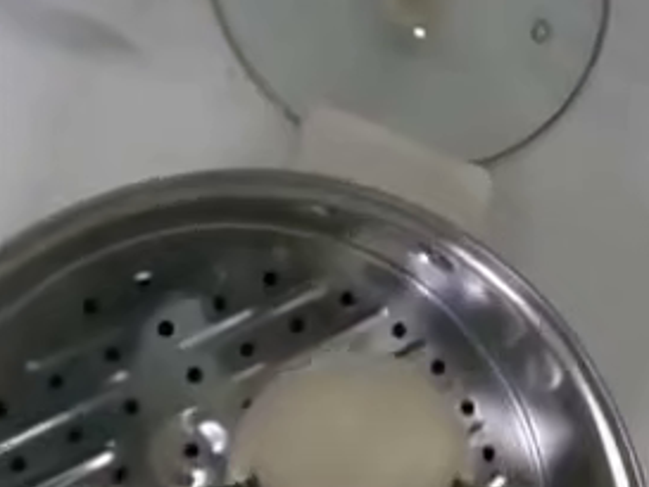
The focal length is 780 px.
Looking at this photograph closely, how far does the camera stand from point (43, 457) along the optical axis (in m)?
0.309

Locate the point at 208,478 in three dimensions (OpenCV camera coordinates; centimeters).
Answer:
(-5.0, 10.0, 32.2)

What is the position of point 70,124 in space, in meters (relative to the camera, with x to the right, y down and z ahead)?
(-0.154, -0.071, 0.479)

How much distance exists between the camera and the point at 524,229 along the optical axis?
53.5 centimetres

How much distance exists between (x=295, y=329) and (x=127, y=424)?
82 millimetres

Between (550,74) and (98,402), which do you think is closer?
(98,402)

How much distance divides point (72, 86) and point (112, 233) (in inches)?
8.94

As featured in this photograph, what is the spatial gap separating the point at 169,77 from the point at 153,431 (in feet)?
0.836

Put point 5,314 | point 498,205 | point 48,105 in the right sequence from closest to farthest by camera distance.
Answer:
point 5,314
point 48,105
point 498,205

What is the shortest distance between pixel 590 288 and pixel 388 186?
281 mm

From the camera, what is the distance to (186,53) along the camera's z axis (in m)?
0.502

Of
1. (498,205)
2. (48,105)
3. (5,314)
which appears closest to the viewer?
(5,314)

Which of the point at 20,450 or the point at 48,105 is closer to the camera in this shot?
the point at 20,450

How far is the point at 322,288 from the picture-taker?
33.7 cm

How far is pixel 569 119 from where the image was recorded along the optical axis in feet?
1.818

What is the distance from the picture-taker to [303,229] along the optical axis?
0.320 metres

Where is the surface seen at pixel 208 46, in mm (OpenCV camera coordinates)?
(-74, -124, 506)

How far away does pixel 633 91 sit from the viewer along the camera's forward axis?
571 mm

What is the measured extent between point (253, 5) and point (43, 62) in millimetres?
136

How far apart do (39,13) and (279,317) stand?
0.906 ft

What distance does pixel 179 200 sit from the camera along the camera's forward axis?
27.8 centimetres

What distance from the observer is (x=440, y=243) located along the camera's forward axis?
292 millimetres

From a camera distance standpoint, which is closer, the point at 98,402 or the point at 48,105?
the point at 98,402
